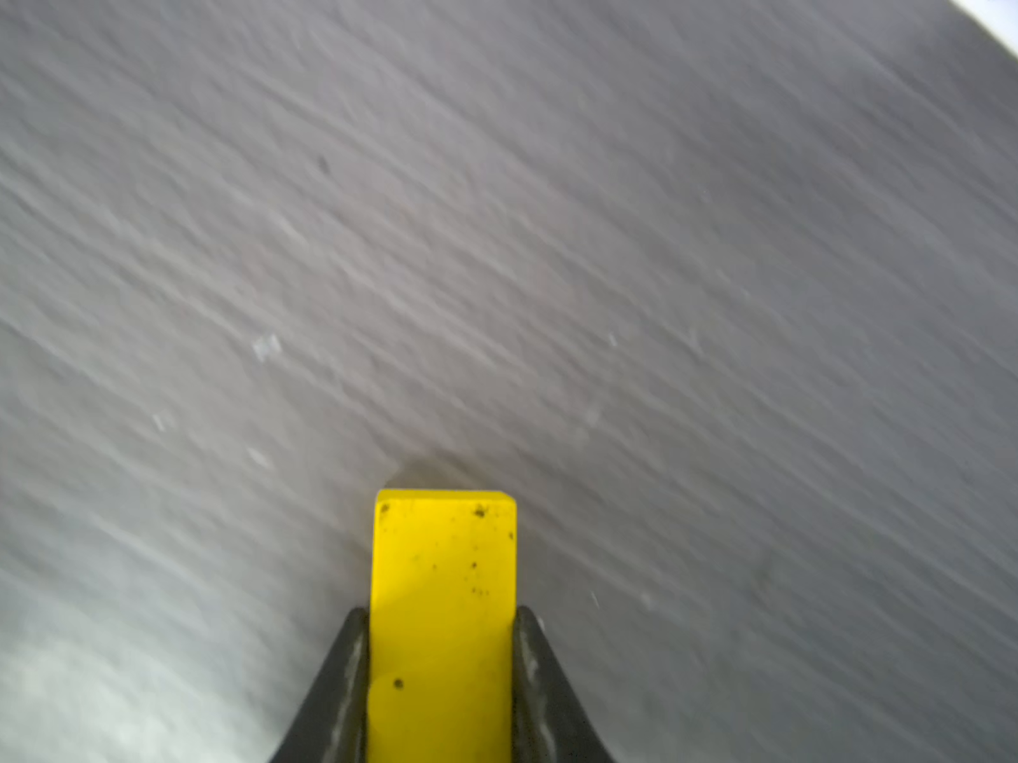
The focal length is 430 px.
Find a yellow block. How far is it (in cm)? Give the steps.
Location: (442, 613)
Endpoints: (369, 626), (511, 629)
Apparent span = sqrt((511 - 369)^2 + (629 - 626)^2) = 142 px
Actual span ≈ 2.7 cm
Depth = focal length * actual span / apparent span = 430 * 2.7 / 142 = 8.2 cm
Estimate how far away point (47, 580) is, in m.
0.091
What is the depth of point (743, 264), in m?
0.123
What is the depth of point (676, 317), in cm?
11.8
